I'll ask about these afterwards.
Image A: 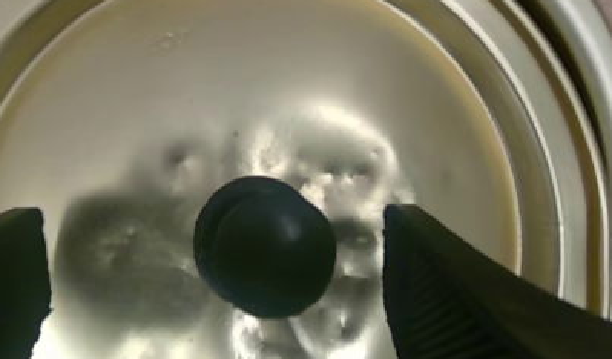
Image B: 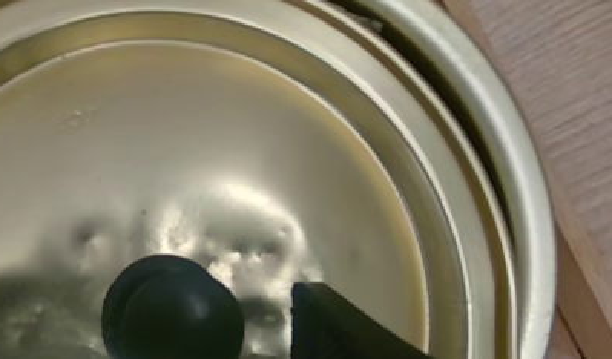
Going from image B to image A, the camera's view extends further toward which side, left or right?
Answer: left
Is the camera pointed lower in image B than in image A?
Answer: no
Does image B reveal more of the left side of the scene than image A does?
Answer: no
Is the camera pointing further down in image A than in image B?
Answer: yes
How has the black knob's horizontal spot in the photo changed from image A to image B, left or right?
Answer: left
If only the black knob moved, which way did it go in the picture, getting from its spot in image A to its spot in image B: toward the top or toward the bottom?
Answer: toward the bottom
